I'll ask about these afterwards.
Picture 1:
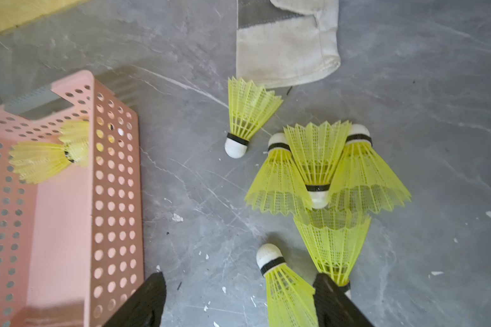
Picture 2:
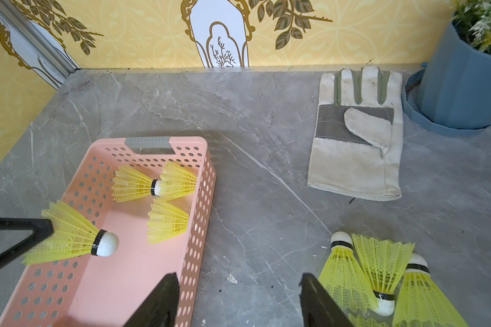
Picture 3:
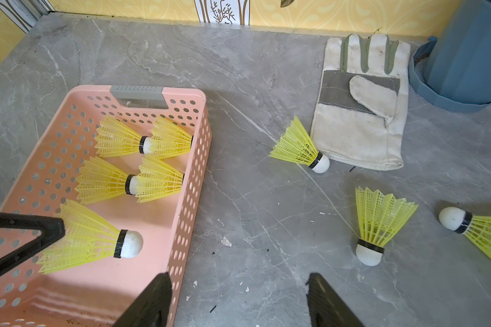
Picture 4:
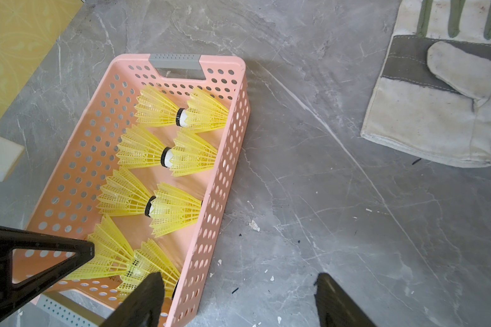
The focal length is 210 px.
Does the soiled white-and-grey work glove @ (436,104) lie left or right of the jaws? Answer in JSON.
{"answer": "right"}

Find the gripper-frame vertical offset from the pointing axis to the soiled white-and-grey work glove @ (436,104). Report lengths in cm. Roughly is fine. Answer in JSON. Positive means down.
{"down_cm": -3}

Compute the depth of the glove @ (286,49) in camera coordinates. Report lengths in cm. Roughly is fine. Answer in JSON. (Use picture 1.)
{"answer_cm": 28}

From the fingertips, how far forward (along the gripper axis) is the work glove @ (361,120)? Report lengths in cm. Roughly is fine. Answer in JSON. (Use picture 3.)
{"answer_cm": 27}

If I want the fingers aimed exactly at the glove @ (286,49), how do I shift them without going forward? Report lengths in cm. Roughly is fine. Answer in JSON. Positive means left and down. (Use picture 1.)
{"left_cm": -6, "down_cm": -9}

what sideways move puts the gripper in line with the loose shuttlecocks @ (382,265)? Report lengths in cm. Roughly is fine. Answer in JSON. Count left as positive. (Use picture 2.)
{"left_cm": -16}

